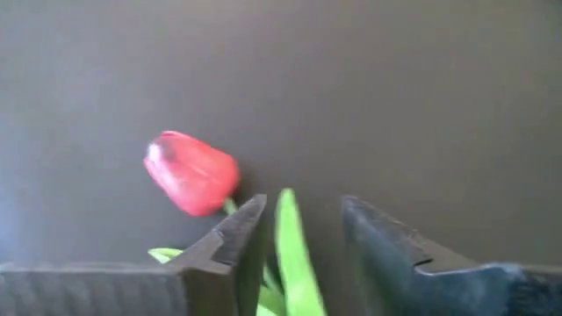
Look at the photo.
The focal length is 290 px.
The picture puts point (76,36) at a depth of 186 millimeters.
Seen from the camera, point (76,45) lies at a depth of 184 millimeters.
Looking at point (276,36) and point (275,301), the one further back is point (276,36).
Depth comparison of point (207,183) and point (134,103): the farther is point (134,103).
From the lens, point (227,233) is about 72 millimeters away.
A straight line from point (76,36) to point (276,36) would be 132 millimeters long.
